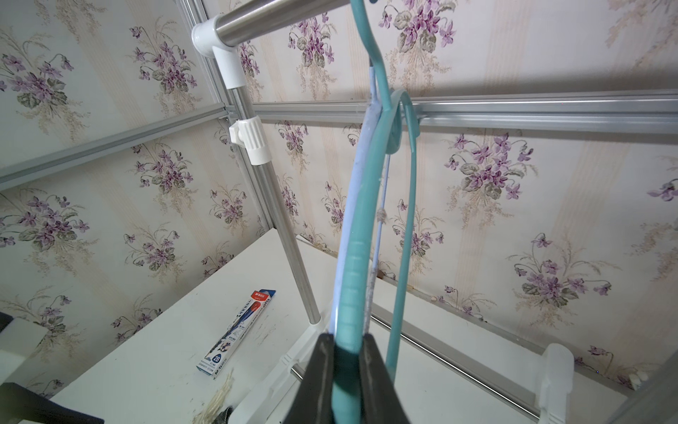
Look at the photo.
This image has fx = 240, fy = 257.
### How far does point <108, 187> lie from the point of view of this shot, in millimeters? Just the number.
528

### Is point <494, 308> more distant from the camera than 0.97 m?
no

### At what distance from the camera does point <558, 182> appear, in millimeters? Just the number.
322

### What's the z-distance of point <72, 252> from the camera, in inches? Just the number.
19.8

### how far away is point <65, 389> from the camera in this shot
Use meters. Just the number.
0.489

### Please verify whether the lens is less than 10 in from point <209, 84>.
no

